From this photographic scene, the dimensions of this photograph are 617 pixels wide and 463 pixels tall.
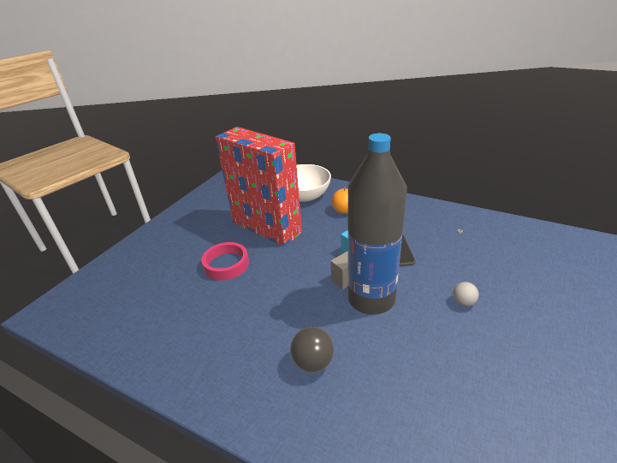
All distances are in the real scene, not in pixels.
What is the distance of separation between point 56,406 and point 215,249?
0.44 metres

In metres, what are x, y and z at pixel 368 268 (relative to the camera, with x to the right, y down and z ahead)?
(0.096, 0.059, 0.628)

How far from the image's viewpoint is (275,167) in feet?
2.45

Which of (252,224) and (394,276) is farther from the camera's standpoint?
(252,224)

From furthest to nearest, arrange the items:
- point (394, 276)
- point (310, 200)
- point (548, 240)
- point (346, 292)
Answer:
point (310, 200)
point (548, 240)
point (346, 292)
point (394, 276)

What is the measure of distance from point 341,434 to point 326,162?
2.21 metres

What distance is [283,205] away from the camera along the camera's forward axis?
0.81 metres

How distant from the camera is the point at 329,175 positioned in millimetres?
1007

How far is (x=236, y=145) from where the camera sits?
78.6cm

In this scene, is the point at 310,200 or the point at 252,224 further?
the point at 310,200

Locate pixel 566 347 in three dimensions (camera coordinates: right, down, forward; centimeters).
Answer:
(40.8, 18.2, 61.1)

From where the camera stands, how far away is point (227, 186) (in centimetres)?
88.2

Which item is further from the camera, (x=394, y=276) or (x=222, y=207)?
(x=222, y=207)

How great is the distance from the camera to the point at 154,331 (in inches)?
27.13

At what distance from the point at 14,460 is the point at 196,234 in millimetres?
921

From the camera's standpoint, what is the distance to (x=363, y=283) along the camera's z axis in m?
0.65

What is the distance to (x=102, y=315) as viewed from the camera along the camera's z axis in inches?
28.66

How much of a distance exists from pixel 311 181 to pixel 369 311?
473 millimetres

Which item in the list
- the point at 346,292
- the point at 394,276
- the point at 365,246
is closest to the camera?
the point at 365,246

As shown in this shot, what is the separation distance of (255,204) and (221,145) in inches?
5.54

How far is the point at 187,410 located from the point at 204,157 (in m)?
2.40

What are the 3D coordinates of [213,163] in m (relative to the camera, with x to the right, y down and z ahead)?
(-0.647, -0.468, 2.692)

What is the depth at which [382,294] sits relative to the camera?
26.07 inches
